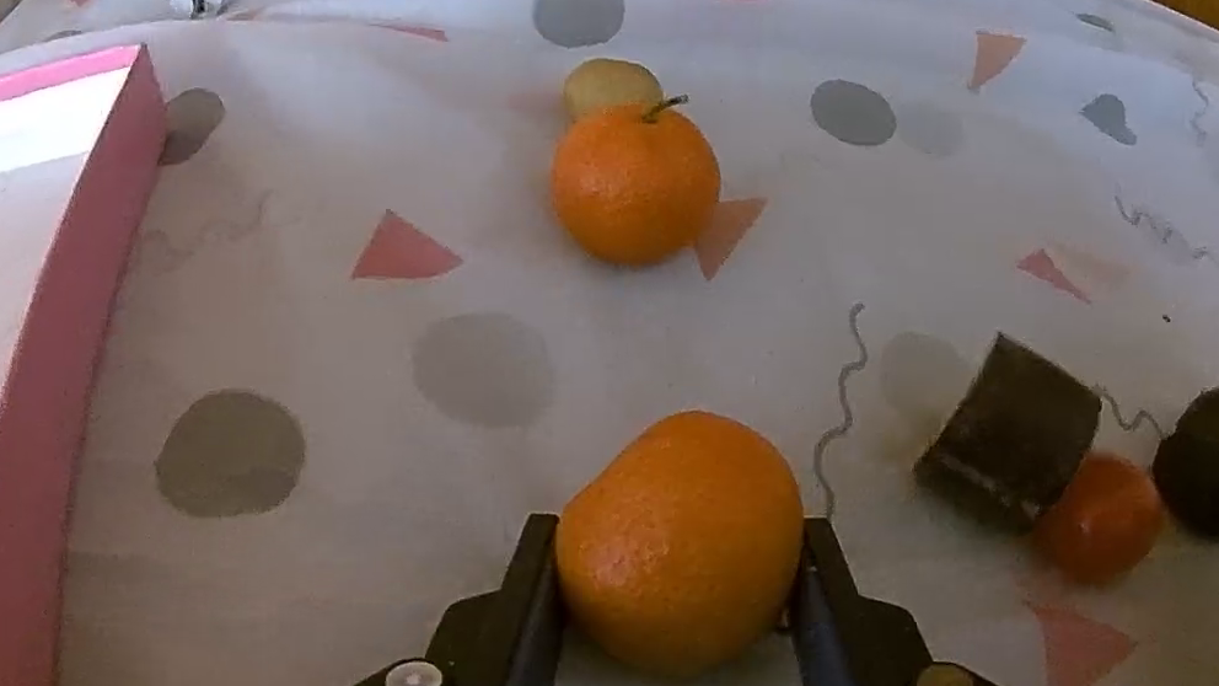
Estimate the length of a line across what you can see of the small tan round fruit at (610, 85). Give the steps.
Physical size ≈ 2.7 cm
Edges: (561, 97), (655, 76)
Size in the image = sqrt((655 - 561)^2 + (97 - 76)^2) = 96 px
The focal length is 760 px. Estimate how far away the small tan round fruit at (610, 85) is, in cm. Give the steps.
Depth = focal length * physical size / size in the image = 760 * 2.7 / 96 = 21.4 cm
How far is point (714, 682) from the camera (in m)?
0.115
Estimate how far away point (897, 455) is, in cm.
15.5
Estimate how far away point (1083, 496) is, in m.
0.131
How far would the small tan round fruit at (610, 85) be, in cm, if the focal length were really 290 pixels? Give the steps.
Depth = focal length * physical size / size in the image = 290 * 2.7 / 96 = 8.2 cm
